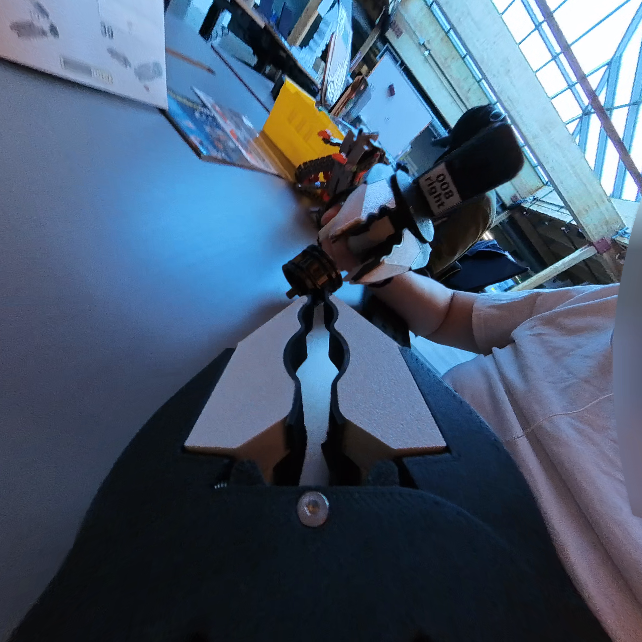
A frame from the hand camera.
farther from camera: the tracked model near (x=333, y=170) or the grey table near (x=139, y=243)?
the tracked model

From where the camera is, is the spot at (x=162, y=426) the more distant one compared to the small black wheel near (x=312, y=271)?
no

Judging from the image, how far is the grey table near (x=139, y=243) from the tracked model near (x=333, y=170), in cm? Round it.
41 cm

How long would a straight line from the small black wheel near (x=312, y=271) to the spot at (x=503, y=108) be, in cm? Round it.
679 cm

